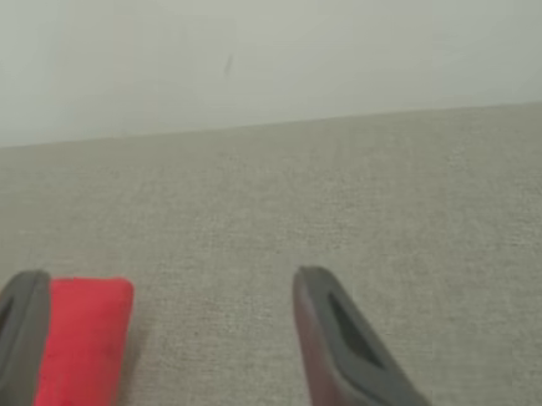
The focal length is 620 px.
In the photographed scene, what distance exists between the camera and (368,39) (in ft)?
1.85

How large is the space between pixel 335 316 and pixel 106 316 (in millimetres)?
145

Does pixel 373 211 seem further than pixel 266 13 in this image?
No

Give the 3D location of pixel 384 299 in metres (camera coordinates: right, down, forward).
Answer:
(0.046, 0.041, 0.258)

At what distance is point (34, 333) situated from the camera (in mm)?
93

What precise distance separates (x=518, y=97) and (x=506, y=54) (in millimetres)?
43

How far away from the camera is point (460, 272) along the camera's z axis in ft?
0.88

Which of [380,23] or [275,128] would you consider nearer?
[275,128]

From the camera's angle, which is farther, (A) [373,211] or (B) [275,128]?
(B) [275,128]

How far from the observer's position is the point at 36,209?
1.162 ft

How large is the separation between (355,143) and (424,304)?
0.15 meters

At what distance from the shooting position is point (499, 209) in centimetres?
30.6

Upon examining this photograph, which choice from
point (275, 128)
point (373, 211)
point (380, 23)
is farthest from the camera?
point (380, 23)

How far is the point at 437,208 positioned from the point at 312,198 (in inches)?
2.50

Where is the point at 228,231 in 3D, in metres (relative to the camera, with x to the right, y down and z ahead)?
(-0.022, 0.014, 0.312)

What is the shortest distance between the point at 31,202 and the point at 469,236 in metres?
0.25

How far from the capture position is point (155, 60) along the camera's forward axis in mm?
584

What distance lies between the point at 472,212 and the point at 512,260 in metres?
0.04

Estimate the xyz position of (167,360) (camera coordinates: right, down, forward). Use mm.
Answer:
(-42, 64, 238)

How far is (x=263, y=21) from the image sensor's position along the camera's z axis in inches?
22.13

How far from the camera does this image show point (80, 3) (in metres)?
0.56

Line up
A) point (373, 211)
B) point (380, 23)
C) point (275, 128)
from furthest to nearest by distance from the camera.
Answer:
1. point (380, 23)
2. point (275, 128)
3. point (373, 211)

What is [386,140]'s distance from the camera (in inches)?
15.16
